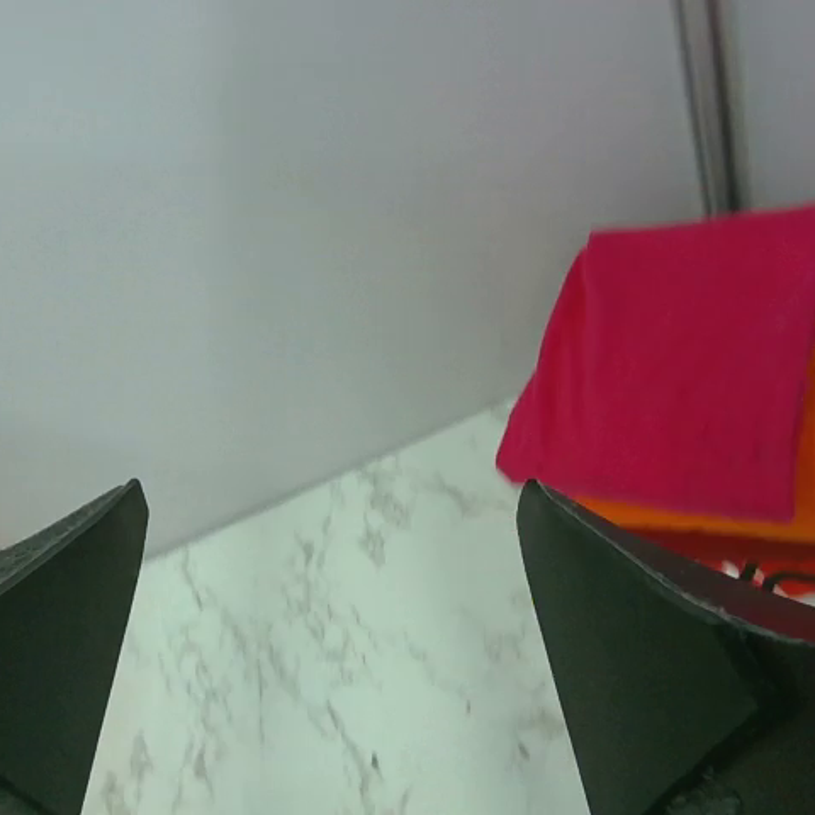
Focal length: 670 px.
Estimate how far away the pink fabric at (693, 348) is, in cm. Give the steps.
Actual size ≈ 20.6 cm
Edge pixels: (638, 502), (741, 214)
Size in the image = sqrt((741 - 638)^2 + (502 - 214)^2) = 306 px
Depth = focal length * actual size / size in the image = 670 * 20.6 / 306 = 45.1 cm
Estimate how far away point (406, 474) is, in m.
0.740
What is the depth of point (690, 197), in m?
0.584
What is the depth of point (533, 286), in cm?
63.4
